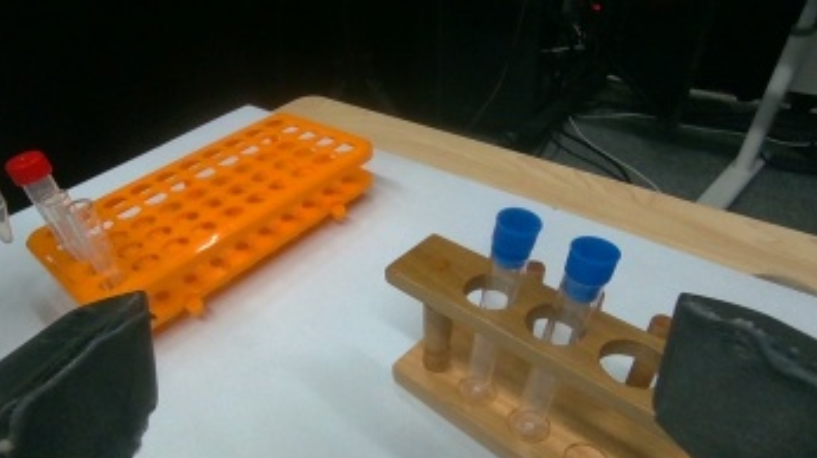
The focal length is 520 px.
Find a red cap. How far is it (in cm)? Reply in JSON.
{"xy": [27, 166], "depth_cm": 28.5}
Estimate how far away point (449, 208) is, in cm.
41.2
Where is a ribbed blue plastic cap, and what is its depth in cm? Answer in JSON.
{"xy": [515, 225], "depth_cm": 18.3}
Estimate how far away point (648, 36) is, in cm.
159.8
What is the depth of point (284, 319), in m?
0.34
